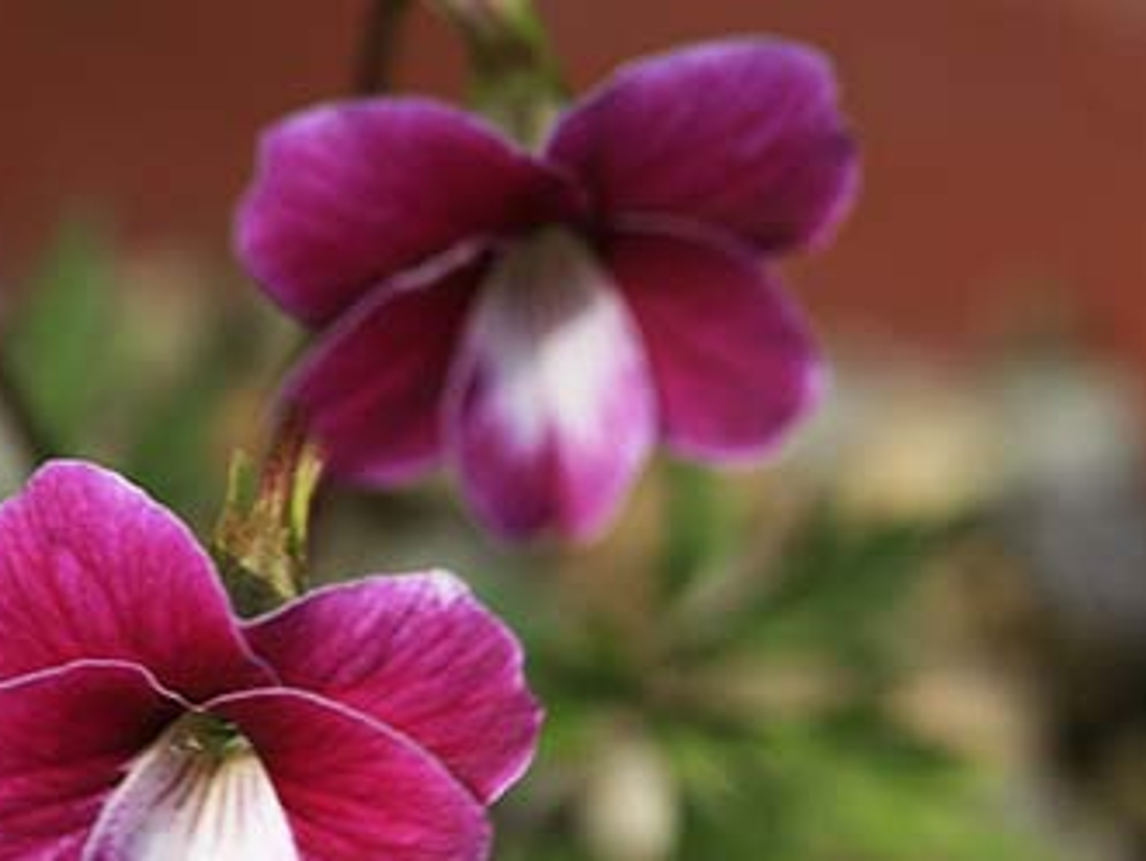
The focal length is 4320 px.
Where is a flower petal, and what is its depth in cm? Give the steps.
Location: (380, 199)
Edge pixels: (237, 237), (533, 157)
Span in pixels = √((533 − 237)² + (237 − 157)²) = 307 px
True span ≈ 1.1 cm
Depth = focal length × true span ÷ span in pixels = 4320 × 1.1 ÷ 307 = 15.5 cm
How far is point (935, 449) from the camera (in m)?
0.25
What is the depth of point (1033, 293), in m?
0.25
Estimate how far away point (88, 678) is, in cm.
13.7
